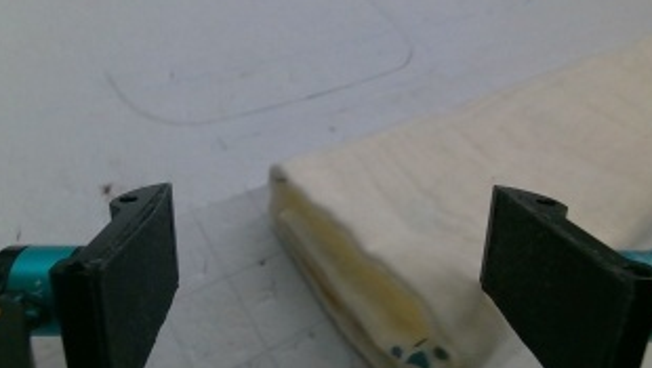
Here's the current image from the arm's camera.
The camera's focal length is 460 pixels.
[request] I'd like the distance from the camera to the folded cloth at x=453, y=179. In mm, please. Leave out the unit.
[reply] 128
[request] Depth to pixel x=301, y=64, please. In mm, please. Leave out the unit.
[reply] 197
[request] What's the depth of pixel x=165, y=360 in this frame in mm? Leave out the unit.
[reply] 109
[request] Find the distance between pixel x=87, y=76 and the camera. In mm, please. Leave out the unit.
[reply] 159
[request] What's the depth of pixel x=293, y=13 in this frame in mm? Leave out the unit.
[reply] 219
[request] depth of pixel x=68, y=32
In mm, please. Leave out the unit.
[reply] 170
